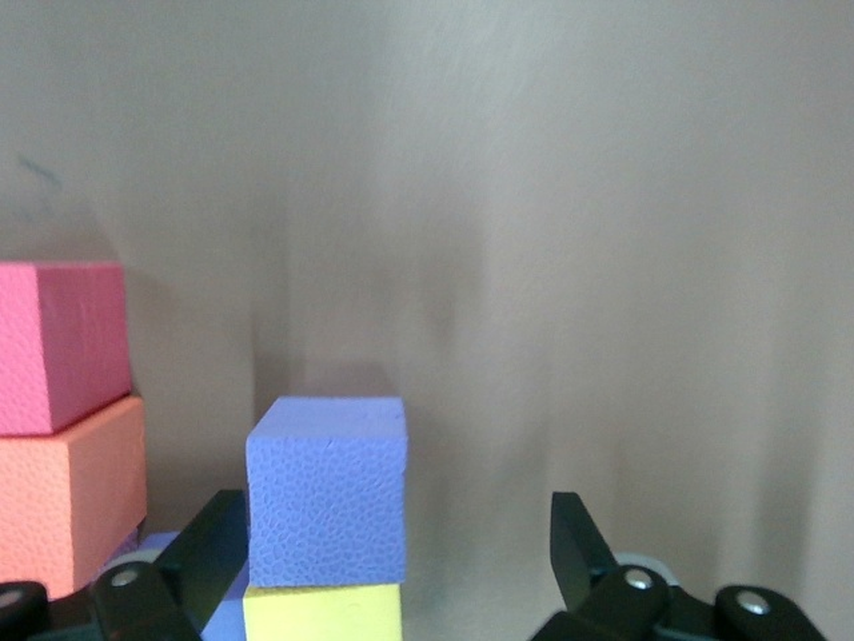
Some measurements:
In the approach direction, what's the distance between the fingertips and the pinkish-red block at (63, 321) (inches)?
Roughly 1.2 in.
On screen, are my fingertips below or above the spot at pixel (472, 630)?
Above.
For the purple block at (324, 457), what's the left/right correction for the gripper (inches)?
Left by 1.0 in.
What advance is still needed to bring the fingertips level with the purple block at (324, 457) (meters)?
Roughly 0.014 m.
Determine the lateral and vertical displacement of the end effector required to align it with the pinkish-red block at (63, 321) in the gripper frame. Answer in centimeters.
Left by 12.5 cm, up by 6.2 cm.
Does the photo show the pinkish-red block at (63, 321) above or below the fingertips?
Above.
